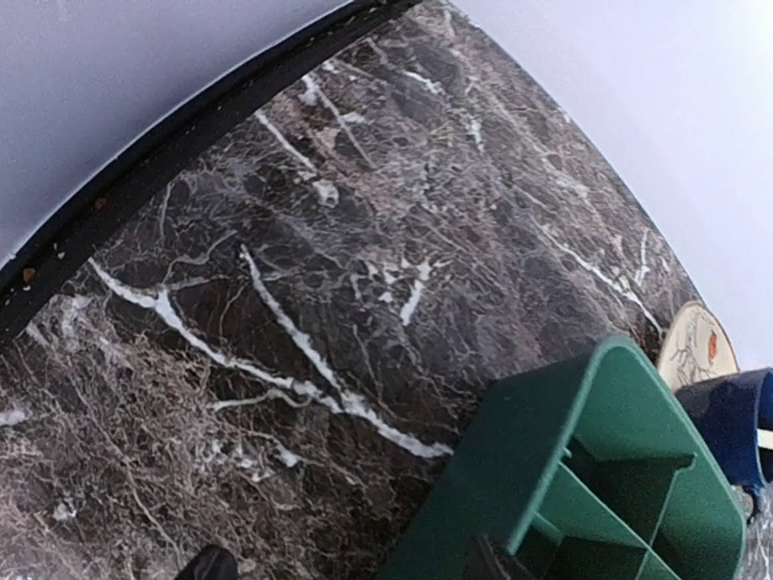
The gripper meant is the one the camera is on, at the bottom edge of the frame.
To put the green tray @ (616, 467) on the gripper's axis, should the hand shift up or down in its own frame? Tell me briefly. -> The gripper should go down.
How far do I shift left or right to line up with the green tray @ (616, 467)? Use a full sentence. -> The side offset from the fingertips to the green tray @ (616, 467) works out to 16.1 cm right.
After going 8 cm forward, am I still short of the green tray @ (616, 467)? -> yes
